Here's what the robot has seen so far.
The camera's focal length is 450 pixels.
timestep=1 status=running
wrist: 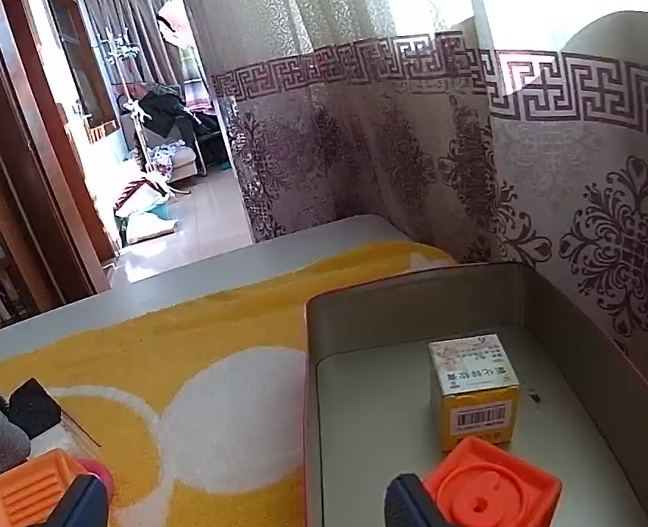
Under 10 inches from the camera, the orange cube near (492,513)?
Yes.
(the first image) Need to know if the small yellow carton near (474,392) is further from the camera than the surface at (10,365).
No.
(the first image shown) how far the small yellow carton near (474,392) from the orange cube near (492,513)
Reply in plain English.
Measured point to point, the small yellow carton near (474,392) and the orange cube near (492,513) are 3.2 inches apart.
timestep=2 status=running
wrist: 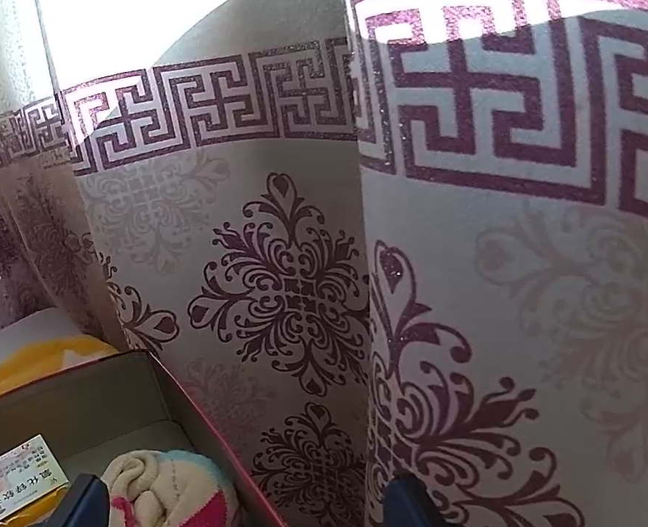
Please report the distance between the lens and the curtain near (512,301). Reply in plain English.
The distance from the camera to the curtain near (512,301) is 4.0 inches.
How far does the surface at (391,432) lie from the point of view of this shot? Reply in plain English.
The z-distance from the camera to the surface at (391,432) is 5.8 inches.
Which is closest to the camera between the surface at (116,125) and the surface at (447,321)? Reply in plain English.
Between the surface at (447,321) and the surface at (116,125), the nearer to the camera turns out to be the surface at (447,321).
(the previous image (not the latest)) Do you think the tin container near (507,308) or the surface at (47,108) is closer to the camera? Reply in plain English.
Comparing the tin container near (507,308) with the surface at (47,108), the nearer to the camera is the tin container near (507,308).
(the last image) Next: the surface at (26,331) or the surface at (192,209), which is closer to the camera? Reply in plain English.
Of the surface at (26,331) and the surface at (192,209), nearest the camera position is the surface at (192,209).
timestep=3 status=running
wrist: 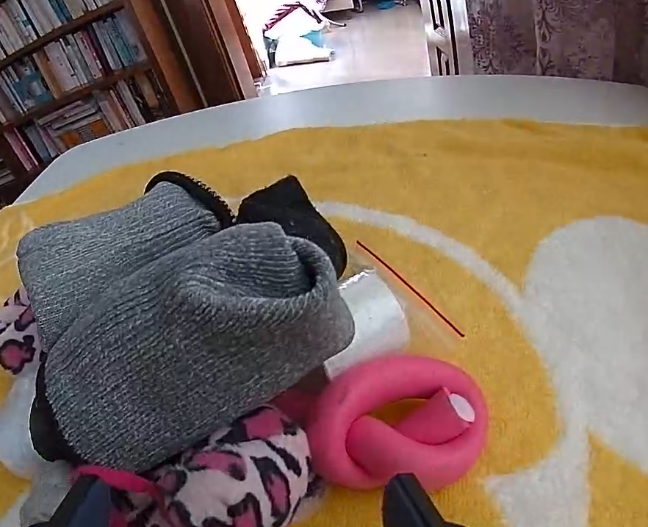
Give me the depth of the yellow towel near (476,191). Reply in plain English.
In this image, the depth of the yellow towel near (476,191) is roughly 10.4 inches.
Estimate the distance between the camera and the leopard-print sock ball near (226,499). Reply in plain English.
The leopard-print sock ball near (226,499) is at a depth of 3.8 inches.
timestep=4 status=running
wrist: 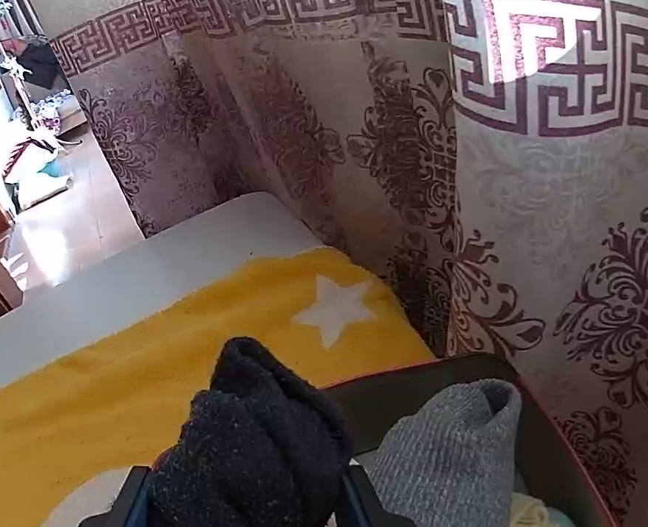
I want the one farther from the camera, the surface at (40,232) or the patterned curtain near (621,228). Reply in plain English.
Of the pair the surface at (40,232) and the patterned curtain near (621,228), the one farther out is the surface at (40,232).
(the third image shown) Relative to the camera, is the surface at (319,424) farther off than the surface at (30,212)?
No.
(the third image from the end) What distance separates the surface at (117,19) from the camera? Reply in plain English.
The depth at the surface at (117,19) is 7.7 inches.
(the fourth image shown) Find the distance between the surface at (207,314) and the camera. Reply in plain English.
The distance between the lens and the surface at (207,314) is 13.3 inches.
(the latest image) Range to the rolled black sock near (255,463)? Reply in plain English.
The rolled black sock near (255,463) lies at roughly 3.7 inches from the camera.
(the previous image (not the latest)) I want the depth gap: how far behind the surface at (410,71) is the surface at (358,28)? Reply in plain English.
The additional distance from the camera to the surface at (358,28), beyond the surface at (410,71), is 39.3 inches.
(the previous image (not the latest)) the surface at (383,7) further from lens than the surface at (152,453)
Yes.
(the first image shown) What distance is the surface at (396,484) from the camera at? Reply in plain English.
The surface at (396,484) appears at a camera distance of 3.9 inches.
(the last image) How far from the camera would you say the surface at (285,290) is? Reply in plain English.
The distance from the camera to the surface at (285,290) is 13.2 inches.
